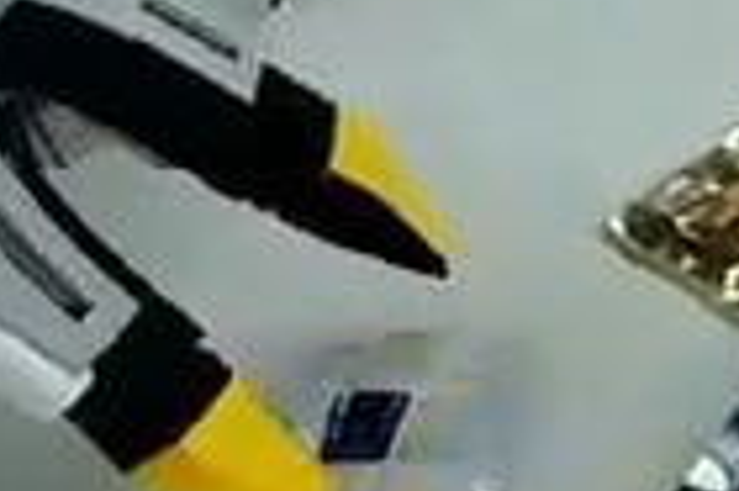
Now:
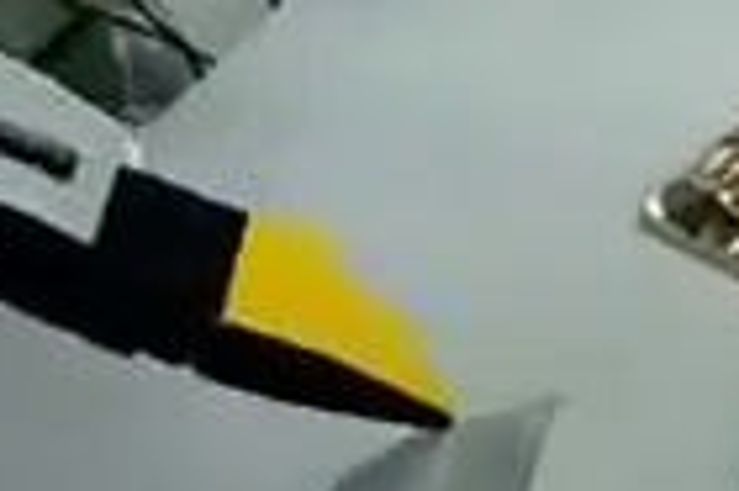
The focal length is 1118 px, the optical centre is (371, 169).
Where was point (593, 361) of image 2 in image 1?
[552, 349]
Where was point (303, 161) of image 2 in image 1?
hidden
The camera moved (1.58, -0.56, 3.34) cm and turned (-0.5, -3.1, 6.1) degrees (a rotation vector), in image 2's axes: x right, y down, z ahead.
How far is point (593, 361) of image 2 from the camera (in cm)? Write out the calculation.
In image 1: (552, 349)
Lens distortion: small
Without the rotation = (552, 349) rotated by (0.5, 3.1, -6.1) degrees = (632, 317)
Disparity in y = 317 − 361 = -44 px
Pixels from centre = 317 − 169 = 148 px
Depth = (focal length × move down − pixels from centre × move ahead) ÷ disparity = (1118 × (-0.56) − 148 × 3.34) ÷ (-44) = (-626.08 − 494.32) ÷ (-44) = -1120.4 ÷ (-44) = 25.5 cm
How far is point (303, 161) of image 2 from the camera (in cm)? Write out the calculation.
In image 1: hidden, so can't triangulate
Depth by eye ≈ 37.9 cm
